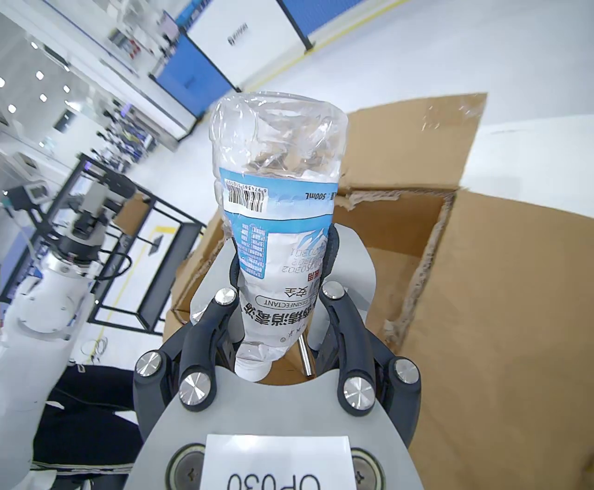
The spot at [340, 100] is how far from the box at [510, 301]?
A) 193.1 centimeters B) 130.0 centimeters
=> A
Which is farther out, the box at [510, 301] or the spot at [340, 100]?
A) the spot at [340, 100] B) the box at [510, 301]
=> A
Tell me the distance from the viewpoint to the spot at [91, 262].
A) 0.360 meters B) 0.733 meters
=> A
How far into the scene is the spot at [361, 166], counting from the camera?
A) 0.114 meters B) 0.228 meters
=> B
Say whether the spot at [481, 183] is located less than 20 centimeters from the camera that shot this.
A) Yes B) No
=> B
